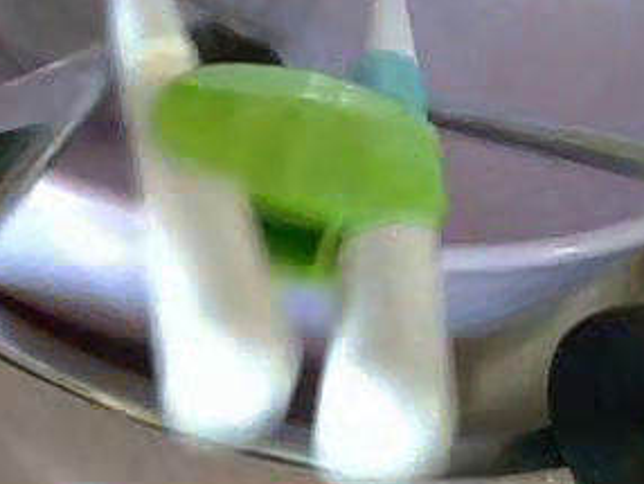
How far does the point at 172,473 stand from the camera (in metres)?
0.147

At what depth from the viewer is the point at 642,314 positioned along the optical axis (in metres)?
0.100

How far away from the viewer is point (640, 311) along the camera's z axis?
0.101m

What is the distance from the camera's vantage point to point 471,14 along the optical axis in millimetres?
186

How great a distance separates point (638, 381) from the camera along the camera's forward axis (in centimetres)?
8.9

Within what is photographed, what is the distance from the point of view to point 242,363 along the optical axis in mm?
67

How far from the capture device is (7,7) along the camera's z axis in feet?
0.491

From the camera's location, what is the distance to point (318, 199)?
7.3 cm

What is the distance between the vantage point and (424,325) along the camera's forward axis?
0.233 feet
